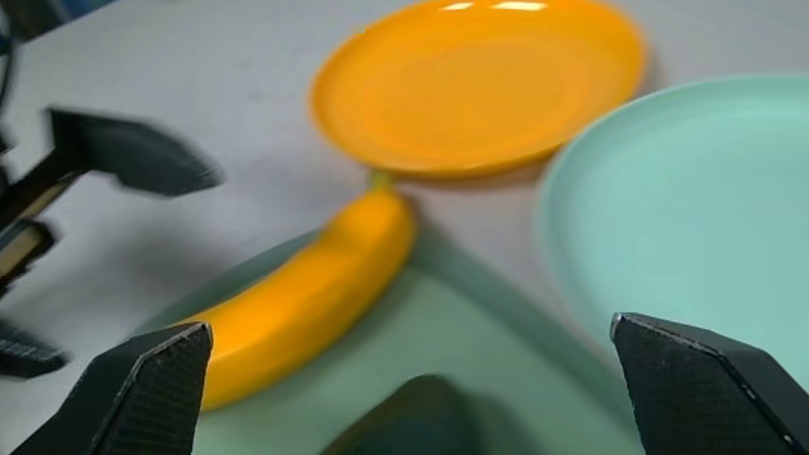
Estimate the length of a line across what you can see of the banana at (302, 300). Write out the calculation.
True size ≈ 3.8 cm
Edges: (280, 269), (333, 343)
Apparent size = √((333 - 280)² + (343 - 269)²) = 91 px
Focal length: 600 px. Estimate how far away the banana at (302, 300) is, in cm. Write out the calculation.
Distance from the camera = focal length · true size / apparent size = 600 · 3.8 / 91 = 25.1 cm
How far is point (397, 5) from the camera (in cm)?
46.7
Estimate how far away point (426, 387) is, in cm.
19.4
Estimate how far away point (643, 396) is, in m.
0.092
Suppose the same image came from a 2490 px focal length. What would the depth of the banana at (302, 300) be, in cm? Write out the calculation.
Distance from the camera = focal length · true size / apparent size = 2490 · 3.8 / 91 = 104.0 cm
